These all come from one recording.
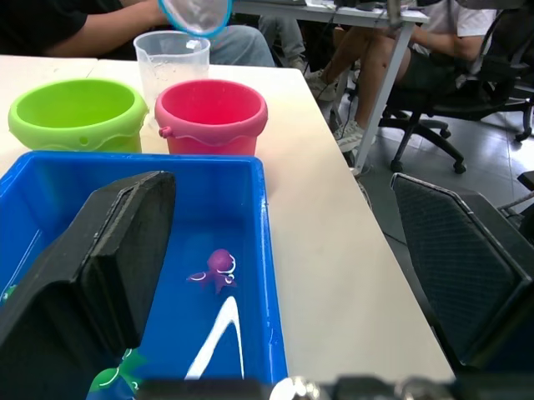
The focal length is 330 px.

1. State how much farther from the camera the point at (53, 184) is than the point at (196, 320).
about 1.9in
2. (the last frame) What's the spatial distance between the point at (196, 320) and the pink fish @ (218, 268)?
about 1.6in
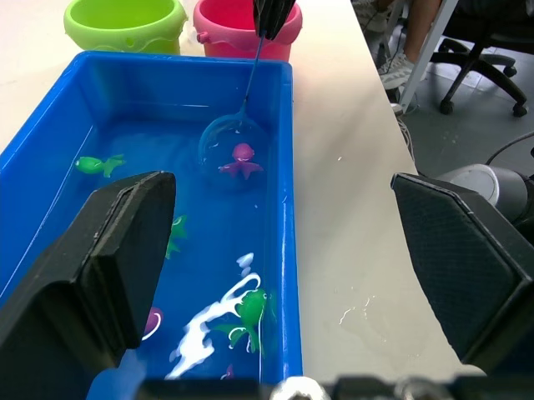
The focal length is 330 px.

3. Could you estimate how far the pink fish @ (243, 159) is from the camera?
about 11.1in
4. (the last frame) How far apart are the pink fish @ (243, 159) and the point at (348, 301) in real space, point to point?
about 5.6in
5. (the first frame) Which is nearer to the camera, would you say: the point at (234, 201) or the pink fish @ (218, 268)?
the pink fish @ (218, 268)
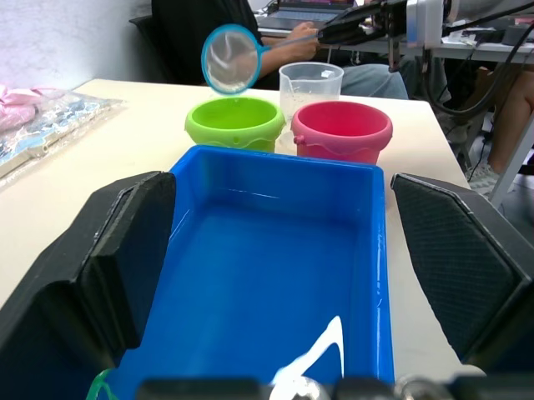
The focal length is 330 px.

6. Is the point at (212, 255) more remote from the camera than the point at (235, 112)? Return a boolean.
false
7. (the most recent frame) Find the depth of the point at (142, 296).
about 2.8in
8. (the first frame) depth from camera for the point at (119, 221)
about 2.5in
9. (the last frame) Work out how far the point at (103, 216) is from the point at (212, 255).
about 10.0in
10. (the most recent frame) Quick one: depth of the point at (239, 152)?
about 13.0in
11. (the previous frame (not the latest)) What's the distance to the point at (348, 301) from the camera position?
about 9.1in
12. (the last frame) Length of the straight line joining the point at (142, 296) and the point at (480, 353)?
about 2.8in
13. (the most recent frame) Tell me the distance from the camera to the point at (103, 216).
about 2.6in
